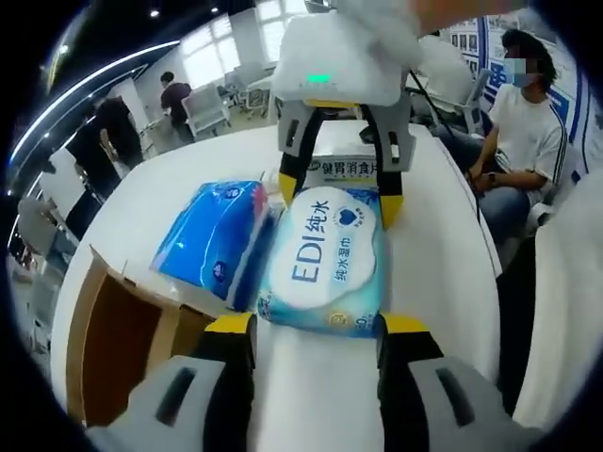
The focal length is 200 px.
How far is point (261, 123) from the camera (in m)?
2.515
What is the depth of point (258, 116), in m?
2.822
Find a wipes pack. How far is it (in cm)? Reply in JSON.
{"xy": [321, 286], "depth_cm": 12.8}
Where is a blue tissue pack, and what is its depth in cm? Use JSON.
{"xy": [214, 247], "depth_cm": 16.0}
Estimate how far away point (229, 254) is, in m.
0.166
